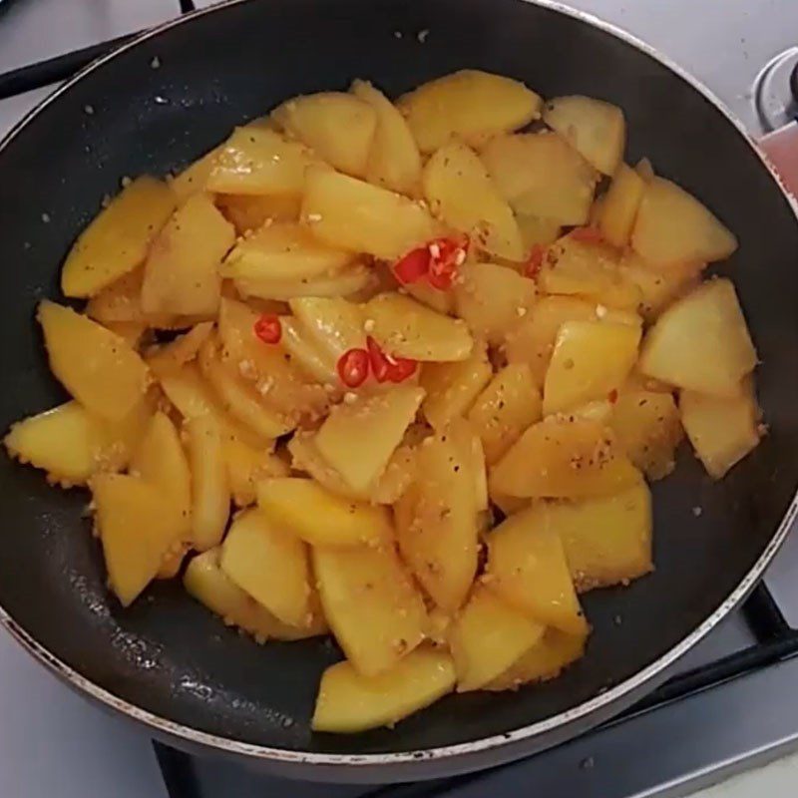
How far does the golden brown wedge at (442, 518) sit from the red chili slice at (446, 260), in cm? Leave out the unit.
Answer: 8.6
Width across the red chili slice at (446, 260), please. Answer in cm. Leave out the unit.
Answer: 1.2
The golden brown wedge at (442, 518) — how wide is it in reality, in cm? Leave out the unit.
Answer: 2.4
length the red chili slice at (446, 260) please
Answer in cm. Leave out the unit.
Answer: 1.7
What depth would a depth sensor at the camera report for the red chili slice at (446, 260), in cm? Leave out the unit.
Answer: 62.9
Figure out the length of the golden brown wedge at (442, 518). Answer in cm. Leave out the unit.
Answer: 5.2
